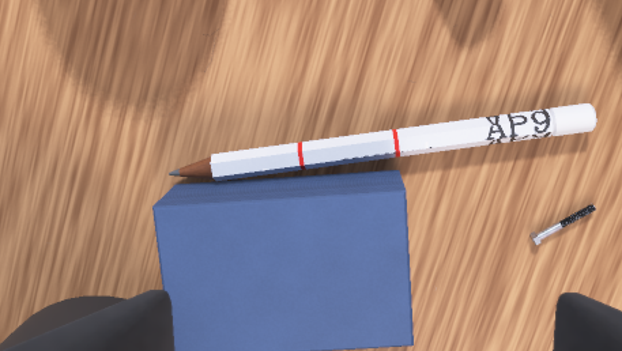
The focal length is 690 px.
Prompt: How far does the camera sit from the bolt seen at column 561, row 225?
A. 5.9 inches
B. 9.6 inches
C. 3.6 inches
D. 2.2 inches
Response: B

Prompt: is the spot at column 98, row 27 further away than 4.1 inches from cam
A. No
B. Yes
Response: B

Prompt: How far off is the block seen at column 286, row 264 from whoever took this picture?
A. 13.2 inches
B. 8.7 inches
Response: B

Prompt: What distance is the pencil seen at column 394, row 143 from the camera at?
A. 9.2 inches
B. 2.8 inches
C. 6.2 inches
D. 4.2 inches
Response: A

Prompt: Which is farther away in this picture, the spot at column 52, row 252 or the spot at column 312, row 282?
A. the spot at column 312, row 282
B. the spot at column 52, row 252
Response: B

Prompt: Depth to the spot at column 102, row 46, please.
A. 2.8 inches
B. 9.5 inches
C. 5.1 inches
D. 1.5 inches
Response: B

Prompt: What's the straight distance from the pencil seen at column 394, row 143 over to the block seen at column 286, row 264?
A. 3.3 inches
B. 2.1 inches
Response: B

